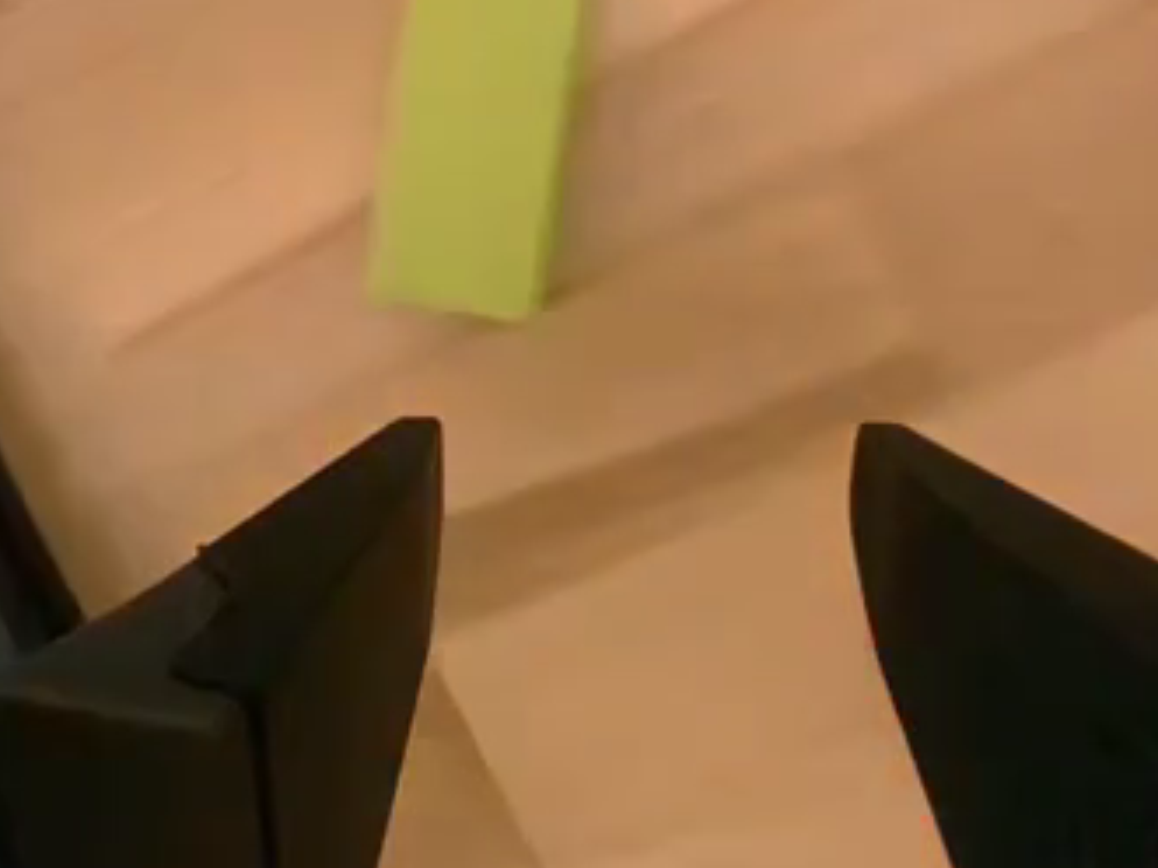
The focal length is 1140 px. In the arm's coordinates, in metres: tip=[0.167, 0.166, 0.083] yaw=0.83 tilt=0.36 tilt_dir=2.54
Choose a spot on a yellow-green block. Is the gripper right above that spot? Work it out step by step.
Yellow-green block: pixel (474, 127)
Going straight down, the gripper lands at: (627, 391)
Offset right in the picture ≈ -0.026 m
Offset up in the picture ≈ 0.046 m
Picture right, in the arm's axes = (cos(yaw), sin(yaw)) = (cos(0.83), sin(0.83)) = (0.675, 0.738)
Picture up, in the arm's axes = (-sin(yaw), cos(yaw)) = (-0.738, 0.675)
Move = offset right · picture right + offset up · picture up = -0.026 · (0.675, 0.738) + 0.046 · (-0.738, 0.675) = (-0.051, 0.012) m
Target = tip + move = (0.167, 0.166) + (-0.051, 0.012) = (0.116, 0.178) m
Length of the move = √((-0.051)² + 0.012²) = 0.052 m
Lined up (within 0.02 m)? 0.052 ≥ 0.02, so no
